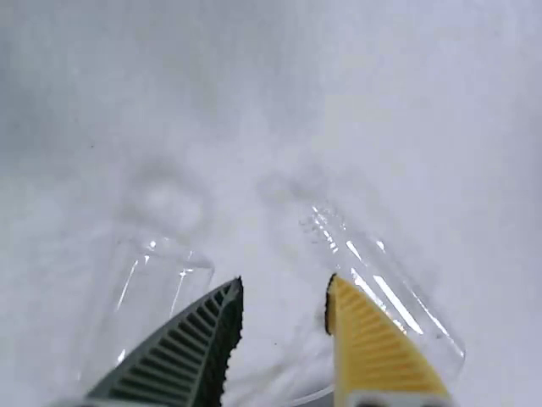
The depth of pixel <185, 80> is 16.2 cm.
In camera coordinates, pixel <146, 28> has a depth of 15.4 cm.
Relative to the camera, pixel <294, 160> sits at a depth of 18.1 cm.
